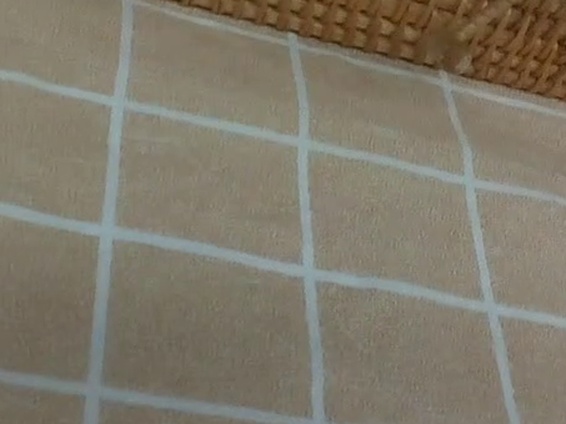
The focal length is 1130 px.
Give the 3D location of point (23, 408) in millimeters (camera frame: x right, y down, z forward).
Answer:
(-49, 37, 214)

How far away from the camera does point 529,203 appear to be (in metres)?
0.306

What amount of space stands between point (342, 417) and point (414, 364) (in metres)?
0.025

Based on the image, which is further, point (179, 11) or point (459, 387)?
point (179, 11)

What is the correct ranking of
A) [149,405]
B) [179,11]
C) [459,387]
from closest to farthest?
[149,405]
[459,387]
[179,11]

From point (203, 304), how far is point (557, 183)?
0.122 metres

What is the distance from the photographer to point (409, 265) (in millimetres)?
275

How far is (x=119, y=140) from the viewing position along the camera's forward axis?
0.264m

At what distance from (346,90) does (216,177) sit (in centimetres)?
5.6

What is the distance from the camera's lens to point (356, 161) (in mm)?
290

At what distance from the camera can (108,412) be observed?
0.220 meters

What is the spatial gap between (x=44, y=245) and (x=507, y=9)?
14.6cm

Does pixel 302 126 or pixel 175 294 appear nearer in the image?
pixel 175 294

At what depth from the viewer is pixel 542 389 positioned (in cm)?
26.7

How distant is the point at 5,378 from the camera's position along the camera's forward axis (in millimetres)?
216

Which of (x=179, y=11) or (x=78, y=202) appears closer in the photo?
(x=78, y=202)

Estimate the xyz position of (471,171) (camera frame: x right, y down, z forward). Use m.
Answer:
(0.051, -0.011, 0.305)

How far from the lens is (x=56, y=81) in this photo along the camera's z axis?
26.8 centimetres

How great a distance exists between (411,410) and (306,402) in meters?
0.025

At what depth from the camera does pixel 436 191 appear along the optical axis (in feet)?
0.968

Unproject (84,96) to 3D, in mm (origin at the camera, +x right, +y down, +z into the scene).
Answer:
(-48, -28, 268)

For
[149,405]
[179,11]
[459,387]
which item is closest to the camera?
[149,405]

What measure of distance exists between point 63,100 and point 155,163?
0.027m
